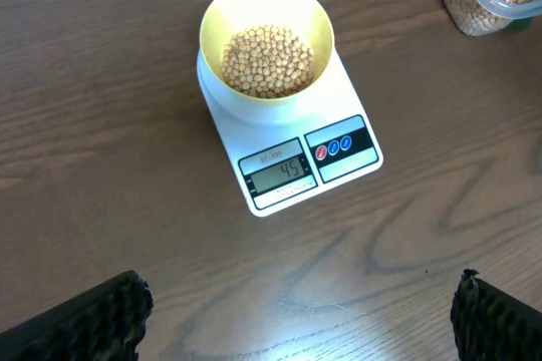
What's the remaining forward stroke to the pale yellow bowl at <225, 20>?
27.1 centimetres.
Distance between end-effector fingertips and the display at <287, 170>?
24.2 centimetres.
Follow the gripper's pointing line: does it get within 2 centimetres of the white scale at <300, 144>?
No.
The white scale at <300, 144>: how far in front of the fingers, along the direction the hand points?
24.7 centimetres.
The pale yellow bowl at <225, 20> is the target. How far do I shift sideways and vertically to align?
Left by 7.5 centimetres and up by 7.4 centimetres.
